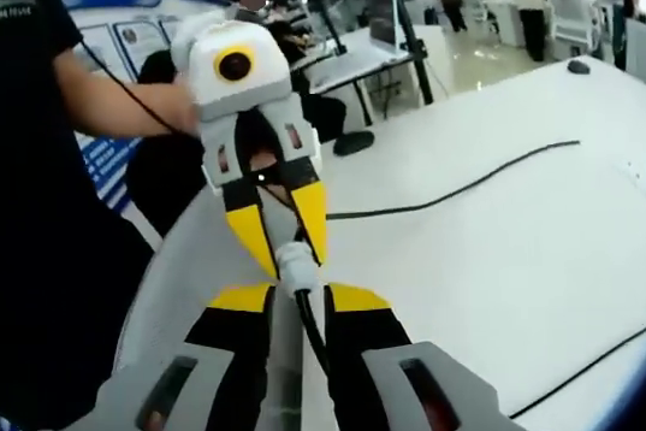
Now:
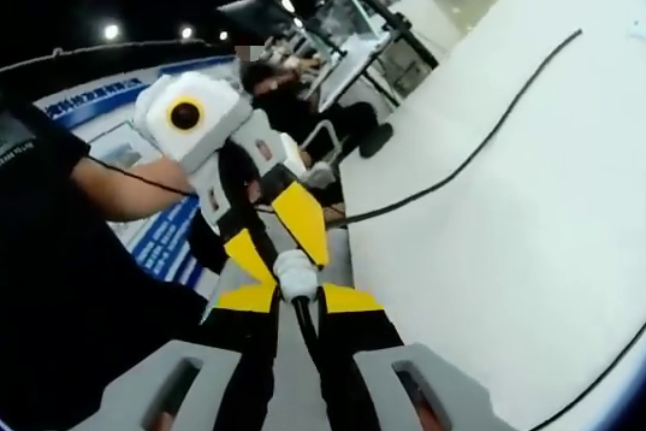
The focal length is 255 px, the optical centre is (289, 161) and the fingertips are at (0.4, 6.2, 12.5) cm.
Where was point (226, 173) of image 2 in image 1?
[241, 139]
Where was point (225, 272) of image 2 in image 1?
[180, 225]
